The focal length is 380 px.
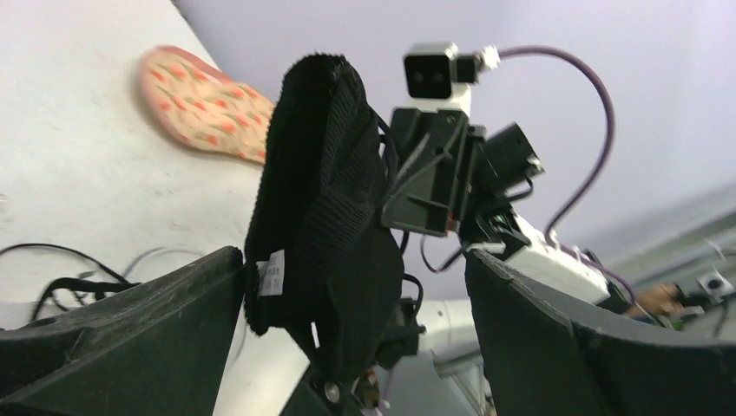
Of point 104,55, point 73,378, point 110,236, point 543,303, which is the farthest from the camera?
point 104,55

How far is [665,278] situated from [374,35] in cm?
80.5

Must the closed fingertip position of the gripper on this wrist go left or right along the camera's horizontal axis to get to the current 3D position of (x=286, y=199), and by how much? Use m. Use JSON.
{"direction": "left", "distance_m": 0.023}

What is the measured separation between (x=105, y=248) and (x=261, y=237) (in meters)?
0.350

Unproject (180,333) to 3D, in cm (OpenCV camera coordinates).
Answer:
(-4.9, 3.2, 9.8)

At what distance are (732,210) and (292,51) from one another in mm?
989

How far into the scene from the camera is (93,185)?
1.367ft

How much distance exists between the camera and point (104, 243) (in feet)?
1.291

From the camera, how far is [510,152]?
34.9 centimetres

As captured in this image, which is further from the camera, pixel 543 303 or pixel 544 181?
pixel 544 181

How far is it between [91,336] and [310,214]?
73 mm

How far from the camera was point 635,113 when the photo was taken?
0.738 metres

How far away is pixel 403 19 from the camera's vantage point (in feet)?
2.373

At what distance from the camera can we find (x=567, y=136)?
2.535ft

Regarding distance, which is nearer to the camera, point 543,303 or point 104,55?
point 543,303

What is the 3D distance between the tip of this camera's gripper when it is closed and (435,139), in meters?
0.161

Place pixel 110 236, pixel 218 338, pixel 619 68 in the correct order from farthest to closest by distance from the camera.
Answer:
pixel 619 68 → pixel 110 236 → pixel 218 338

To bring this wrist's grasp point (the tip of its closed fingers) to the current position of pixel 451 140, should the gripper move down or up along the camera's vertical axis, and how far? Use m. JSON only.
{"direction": "up", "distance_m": 0.070}

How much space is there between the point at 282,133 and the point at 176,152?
1.606ft

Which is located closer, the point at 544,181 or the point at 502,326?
the point at 502,326

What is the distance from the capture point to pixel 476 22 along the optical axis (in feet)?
2.293

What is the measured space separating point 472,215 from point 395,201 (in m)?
0.175

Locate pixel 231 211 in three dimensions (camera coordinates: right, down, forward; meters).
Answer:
(-0.210, -0.001, 0.585)

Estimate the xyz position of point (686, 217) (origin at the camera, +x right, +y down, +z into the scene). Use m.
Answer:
(0.717, 0.012, 0.829)

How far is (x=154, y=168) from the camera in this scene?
50.2cm

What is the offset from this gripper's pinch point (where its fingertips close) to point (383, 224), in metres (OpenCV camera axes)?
(0.015, -0.010, 0.075)

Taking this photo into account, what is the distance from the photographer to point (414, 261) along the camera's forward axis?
34.54 inches
